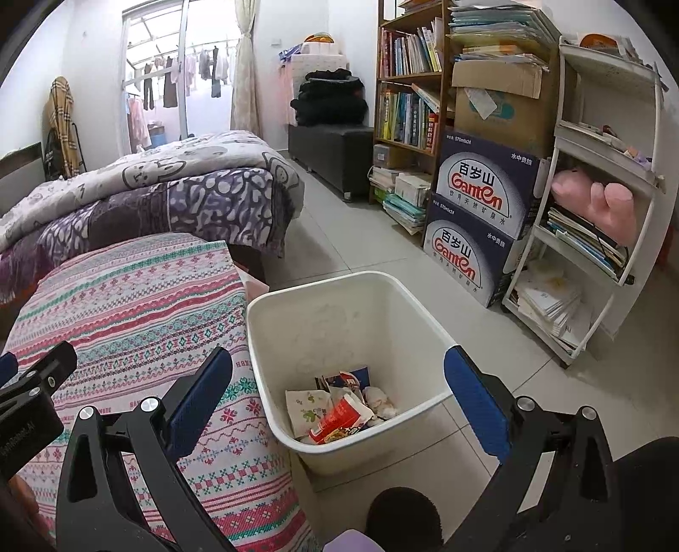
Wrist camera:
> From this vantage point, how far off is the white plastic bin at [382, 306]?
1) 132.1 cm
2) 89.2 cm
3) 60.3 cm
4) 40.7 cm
4)
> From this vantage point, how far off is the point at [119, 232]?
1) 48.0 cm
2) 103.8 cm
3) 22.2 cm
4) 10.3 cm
1)
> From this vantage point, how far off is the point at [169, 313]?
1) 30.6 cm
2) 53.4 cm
1)
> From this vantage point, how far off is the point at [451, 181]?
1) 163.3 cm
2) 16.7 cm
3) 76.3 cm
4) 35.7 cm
3)
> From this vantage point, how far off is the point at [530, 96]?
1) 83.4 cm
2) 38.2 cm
2)
